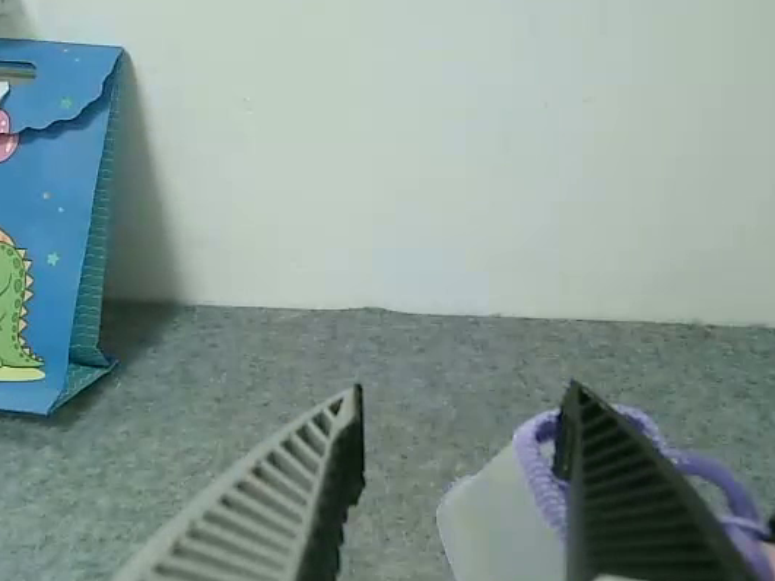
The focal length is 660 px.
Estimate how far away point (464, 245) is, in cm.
52.8
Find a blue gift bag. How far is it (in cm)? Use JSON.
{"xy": [25, 224], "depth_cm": 44.8}
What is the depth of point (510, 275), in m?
0.537
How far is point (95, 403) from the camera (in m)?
0.463
